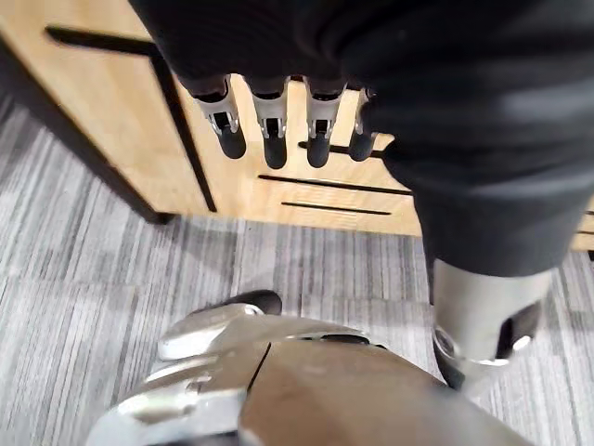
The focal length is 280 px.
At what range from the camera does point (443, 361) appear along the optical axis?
3.82 inches

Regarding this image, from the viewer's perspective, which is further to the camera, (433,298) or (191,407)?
(191,407)

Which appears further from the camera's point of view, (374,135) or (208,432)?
(374,135)

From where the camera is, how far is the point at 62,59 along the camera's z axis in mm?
250

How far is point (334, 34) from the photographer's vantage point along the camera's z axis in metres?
0.06

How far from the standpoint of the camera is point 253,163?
382 mm

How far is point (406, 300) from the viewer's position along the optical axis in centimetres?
69.1

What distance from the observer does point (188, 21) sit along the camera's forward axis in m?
0.07

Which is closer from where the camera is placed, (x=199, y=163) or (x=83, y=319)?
(x=199, y=163)

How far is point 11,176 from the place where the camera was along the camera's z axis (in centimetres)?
57.6

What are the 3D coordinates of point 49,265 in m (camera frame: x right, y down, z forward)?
(-0.496, 0.065, 0.545)

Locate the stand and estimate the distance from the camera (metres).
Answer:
(103, 103), 0.296 metres

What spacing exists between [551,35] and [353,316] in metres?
0.66

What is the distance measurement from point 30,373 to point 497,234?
72.2 cm

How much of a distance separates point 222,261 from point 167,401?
511 millimetres

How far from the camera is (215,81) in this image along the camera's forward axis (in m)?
0.10

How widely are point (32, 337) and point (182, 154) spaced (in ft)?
1.52

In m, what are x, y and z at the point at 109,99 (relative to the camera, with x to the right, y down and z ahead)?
(-0.202, -0.136, 0.291)
